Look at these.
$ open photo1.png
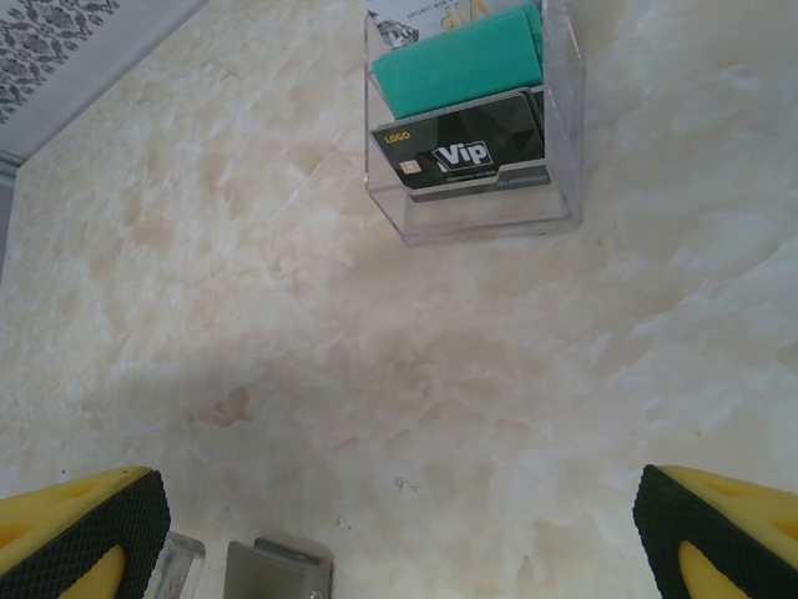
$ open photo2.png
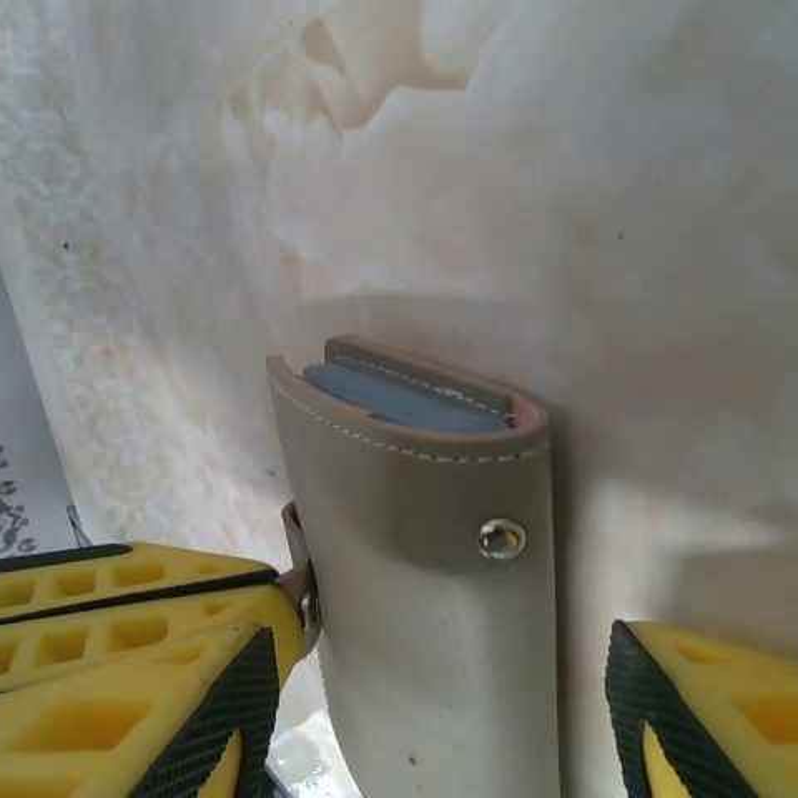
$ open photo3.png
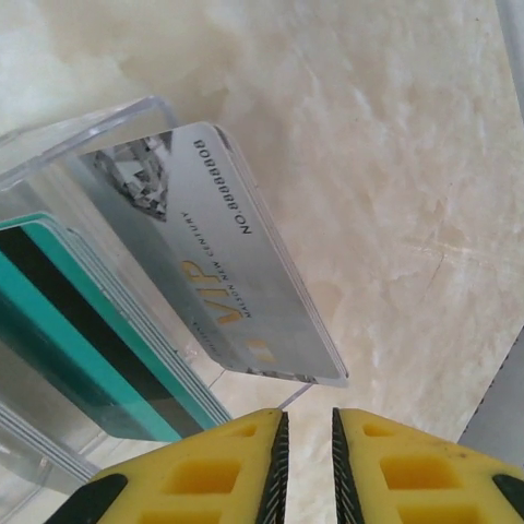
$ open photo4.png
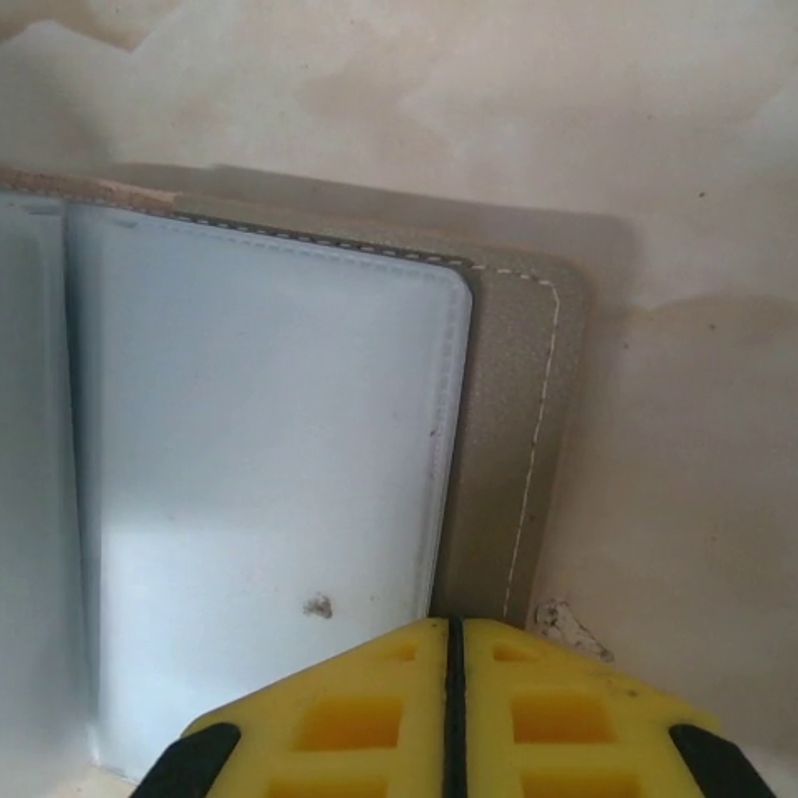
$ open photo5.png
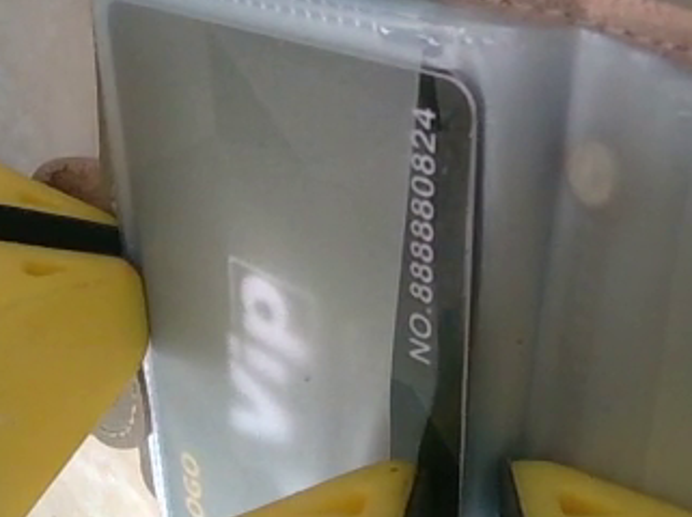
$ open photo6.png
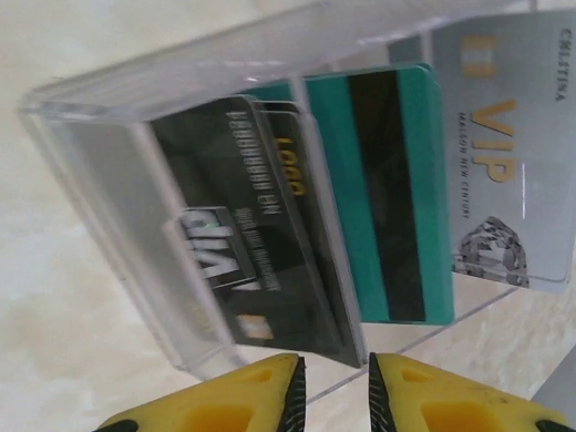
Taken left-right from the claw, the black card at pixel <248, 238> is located 24 millimetres to the left.
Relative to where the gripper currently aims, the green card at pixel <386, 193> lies 13 millimetres to the right and 24 millimetres up.
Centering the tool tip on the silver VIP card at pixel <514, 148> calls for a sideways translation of 52 millimetres to the right.
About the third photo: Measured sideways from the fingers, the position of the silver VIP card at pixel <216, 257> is 25 millimetres to the left.
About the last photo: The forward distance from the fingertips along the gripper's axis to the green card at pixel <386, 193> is 42 millimetres.
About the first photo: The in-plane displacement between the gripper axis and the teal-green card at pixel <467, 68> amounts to 34 millimetres to the right and 72 millimetres up.
